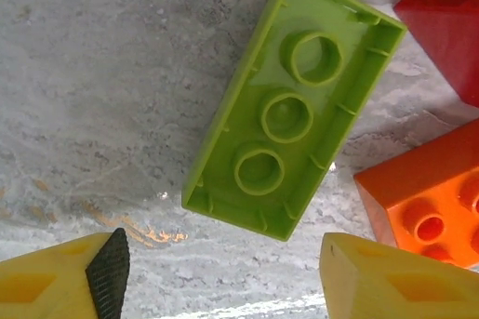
**Should the gripper go up or down in the frame to approach the lime eight-stud brick @ [320, 49]?
[A] down [B] up**
[B]

**Assuming the lime eight-stud brick @ [320, 49] does not move, does the gripper need to slide leftward to line up with it?
[A] No [B] Yes**
[A]

**Up or down: where is the orange brick @ [436, 201] in the image relative to the red lego @ [457, 12]?
[A] down [B] up**
[A]

**What horizontal direction, left or right, takes the orange brick @ [436, 201] to the lime eight-stud brick @ [320, 49] in this picture?
[A] right [B] left**
[B]

**Toward which side of the image, left or right, must the red lego @ [457, 12] move to be horizontally centred?
[A] left [B] right**
[A]

